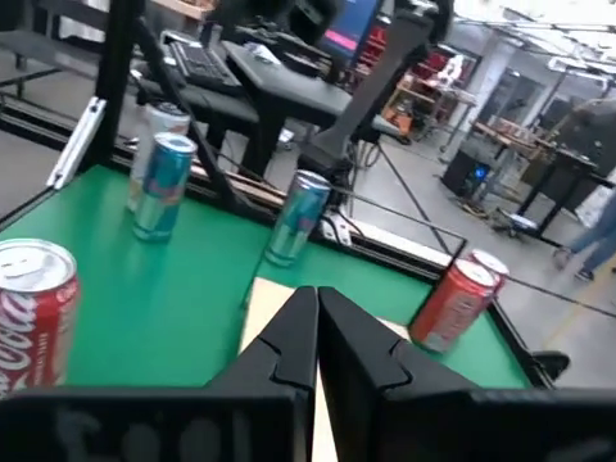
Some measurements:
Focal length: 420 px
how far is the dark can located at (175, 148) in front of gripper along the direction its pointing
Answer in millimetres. 402mm
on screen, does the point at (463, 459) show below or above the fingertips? below
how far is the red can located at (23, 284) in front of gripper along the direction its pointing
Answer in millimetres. 128mm
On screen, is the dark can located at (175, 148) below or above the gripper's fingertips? above
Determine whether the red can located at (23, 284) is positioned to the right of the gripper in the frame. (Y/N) N
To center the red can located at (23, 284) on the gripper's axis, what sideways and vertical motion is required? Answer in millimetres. 166mm left, 60mm down
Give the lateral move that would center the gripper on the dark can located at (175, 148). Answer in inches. 5.3in left
